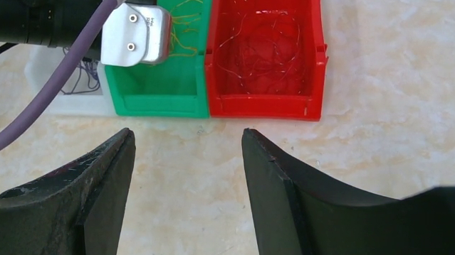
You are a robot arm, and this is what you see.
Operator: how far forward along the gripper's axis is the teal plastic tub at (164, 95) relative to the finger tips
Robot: 151 millimeters
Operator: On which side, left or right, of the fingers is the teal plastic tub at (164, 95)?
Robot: Left
